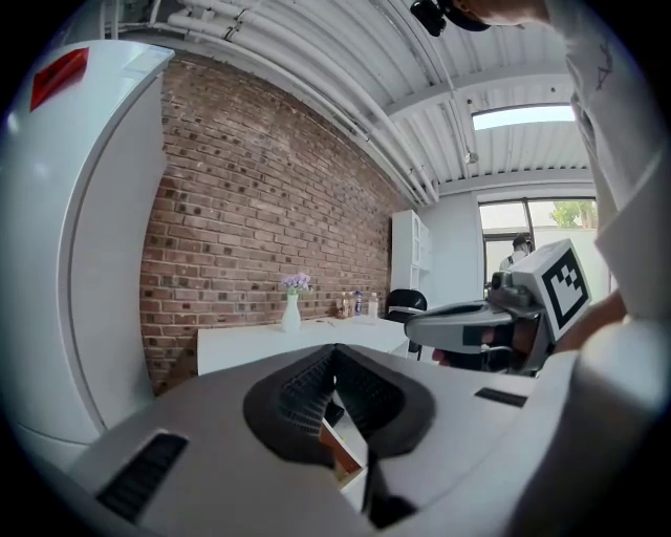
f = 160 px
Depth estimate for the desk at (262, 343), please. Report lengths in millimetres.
629 mm
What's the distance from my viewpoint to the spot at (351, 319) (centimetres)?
120.6 cm
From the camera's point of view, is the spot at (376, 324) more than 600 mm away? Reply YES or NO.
YES
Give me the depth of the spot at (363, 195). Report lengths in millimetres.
1587 mm
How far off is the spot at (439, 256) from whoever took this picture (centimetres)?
257.2 cm
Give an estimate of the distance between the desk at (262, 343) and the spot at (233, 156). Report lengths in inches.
40.2 in
